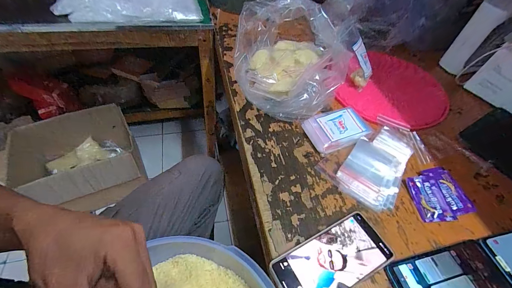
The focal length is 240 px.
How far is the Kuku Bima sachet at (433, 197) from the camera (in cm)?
41.0
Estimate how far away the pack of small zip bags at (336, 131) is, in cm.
47.6
